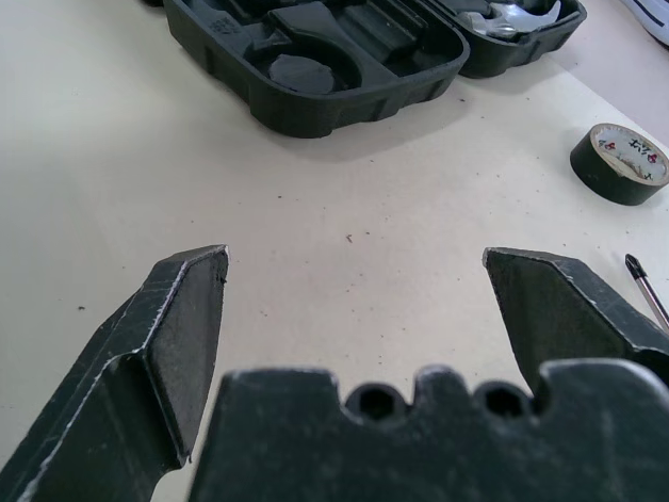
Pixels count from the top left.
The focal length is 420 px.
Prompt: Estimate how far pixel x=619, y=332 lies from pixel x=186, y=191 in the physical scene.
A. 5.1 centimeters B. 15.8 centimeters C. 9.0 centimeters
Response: B

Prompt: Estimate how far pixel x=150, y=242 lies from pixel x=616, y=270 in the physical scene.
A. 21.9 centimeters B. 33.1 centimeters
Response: A

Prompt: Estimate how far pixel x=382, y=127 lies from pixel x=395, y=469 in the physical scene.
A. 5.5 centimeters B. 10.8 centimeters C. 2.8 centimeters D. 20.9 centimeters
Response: D

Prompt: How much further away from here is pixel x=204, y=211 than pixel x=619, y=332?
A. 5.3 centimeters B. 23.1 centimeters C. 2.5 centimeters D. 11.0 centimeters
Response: D

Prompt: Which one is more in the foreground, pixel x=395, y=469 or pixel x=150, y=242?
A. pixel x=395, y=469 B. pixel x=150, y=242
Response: A

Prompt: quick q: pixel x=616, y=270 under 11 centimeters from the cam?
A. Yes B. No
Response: B

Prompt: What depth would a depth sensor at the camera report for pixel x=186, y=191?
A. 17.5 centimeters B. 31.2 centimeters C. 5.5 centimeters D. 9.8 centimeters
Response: A

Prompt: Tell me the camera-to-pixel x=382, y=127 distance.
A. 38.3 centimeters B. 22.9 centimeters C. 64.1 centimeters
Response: B

